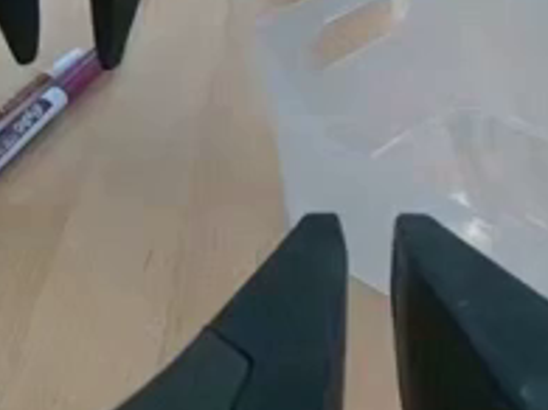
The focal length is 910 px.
The spot at pixel x=12, y=26 or the spot at pixel x=153, y=285: which one is farther away from the camera?
spot at pixel x=12, y=26
The spot at pixel x=139, y=380 or the spot at pixel x=271, y=372: which one is farther away from the camera?
spot at pixel x=139, y=380
The spot at pixel x=467, y=141 or the spot at pixel x=290, y=301: which one is farther away from the camera?
spot at pixel x=467, y=141
Find the depth of the spot at pixel x=470, y=35. (in mm) Digits only.
363
What's the 3D distance the spot at pixel x=12, y=26 to the spot at pixel x=153, y=285 (mm)? Digits only.
135
